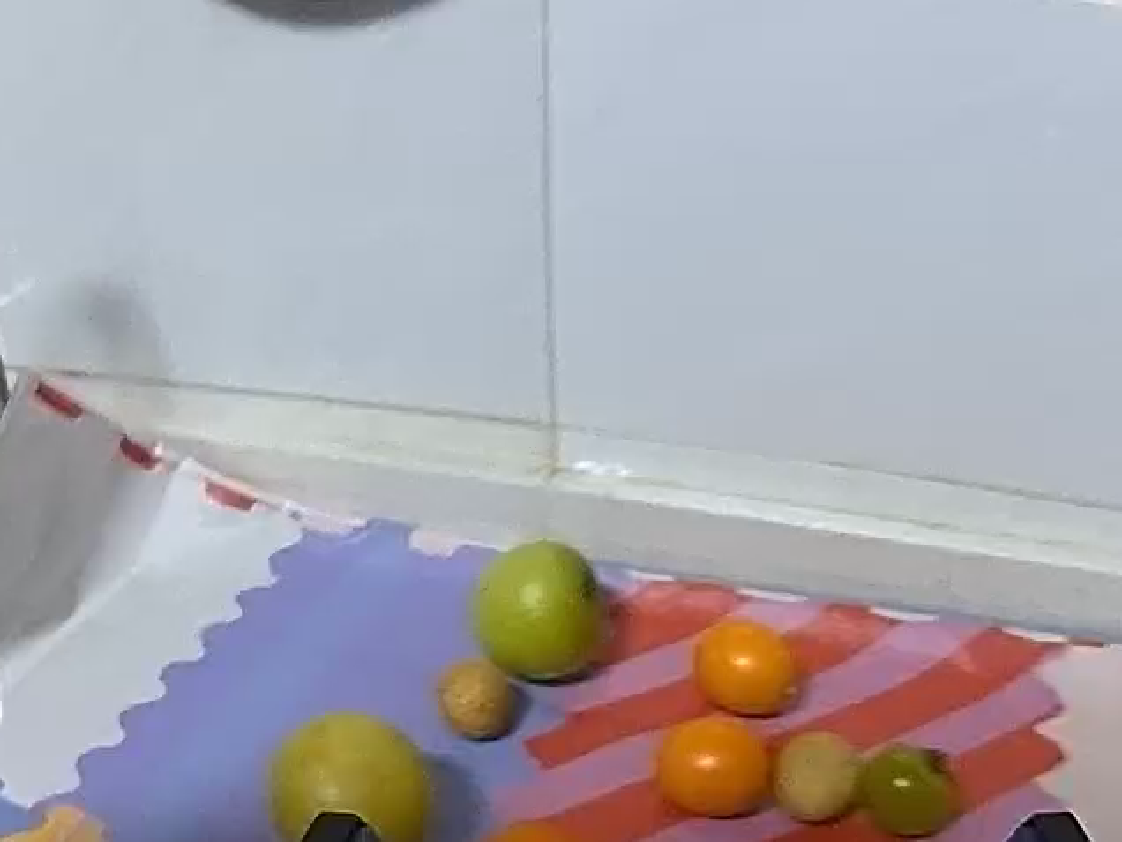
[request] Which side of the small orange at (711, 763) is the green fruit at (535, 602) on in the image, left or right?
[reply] Left
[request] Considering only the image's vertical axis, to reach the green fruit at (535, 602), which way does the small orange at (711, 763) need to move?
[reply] Up
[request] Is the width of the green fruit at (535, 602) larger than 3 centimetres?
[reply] Yep
